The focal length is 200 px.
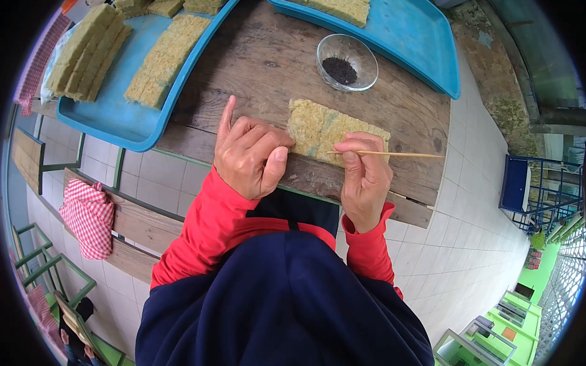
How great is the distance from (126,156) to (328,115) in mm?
1142

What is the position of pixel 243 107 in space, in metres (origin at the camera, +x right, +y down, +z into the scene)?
(-0.065, -0.100, 0.238)

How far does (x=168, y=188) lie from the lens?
2.725 feet

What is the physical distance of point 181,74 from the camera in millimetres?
171

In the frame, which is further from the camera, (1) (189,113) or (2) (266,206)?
(2) (266,206)

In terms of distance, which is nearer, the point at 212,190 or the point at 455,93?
the point at 212,190

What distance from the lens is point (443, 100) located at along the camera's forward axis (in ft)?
1.00

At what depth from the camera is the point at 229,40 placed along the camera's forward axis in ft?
0.72

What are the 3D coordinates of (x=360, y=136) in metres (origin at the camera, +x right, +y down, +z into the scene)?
(0.081, -0.057, 0.221)

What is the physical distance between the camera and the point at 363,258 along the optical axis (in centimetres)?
26.1

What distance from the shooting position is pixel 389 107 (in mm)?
280

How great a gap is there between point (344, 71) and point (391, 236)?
4.043 ft

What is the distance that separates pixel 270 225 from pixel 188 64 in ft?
1.07

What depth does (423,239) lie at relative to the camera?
4.157 ft

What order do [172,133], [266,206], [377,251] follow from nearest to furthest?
[172,133], [377,251], [266,206]

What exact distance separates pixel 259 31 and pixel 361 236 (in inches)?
13.19

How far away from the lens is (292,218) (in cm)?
44.1

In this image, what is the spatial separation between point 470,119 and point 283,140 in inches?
90.97

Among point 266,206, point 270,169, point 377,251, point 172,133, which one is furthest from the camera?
point 266,206

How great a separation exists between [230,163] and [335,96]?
0.18 metres

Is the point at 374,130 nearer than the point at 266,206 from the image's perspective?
Yes

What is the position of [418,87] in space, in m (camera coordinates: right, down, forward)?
(0.243, -0.189, 0.288)

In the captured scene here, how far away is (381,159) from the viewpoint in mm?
188
